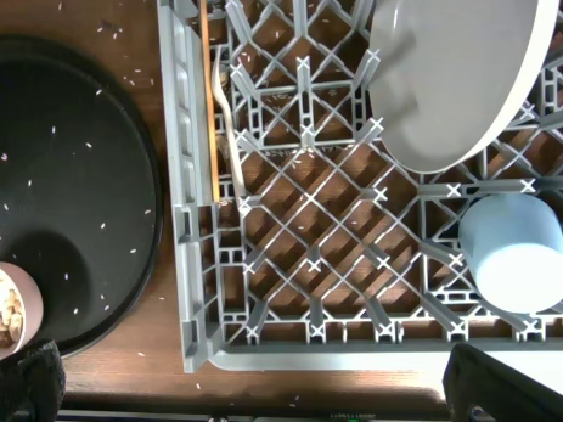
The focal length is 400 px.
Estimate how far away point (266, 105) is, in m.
0.40
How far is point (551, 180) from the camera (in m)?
0.35
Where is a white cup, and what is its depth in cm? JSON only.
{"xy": [512, 241], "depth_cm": 28.2}
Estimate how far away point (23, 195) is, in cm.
45.2
